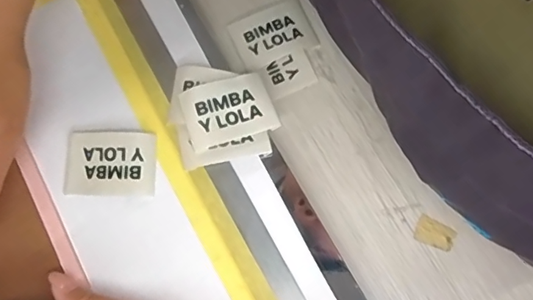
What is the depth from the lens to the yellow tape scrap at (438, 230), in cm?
31.7
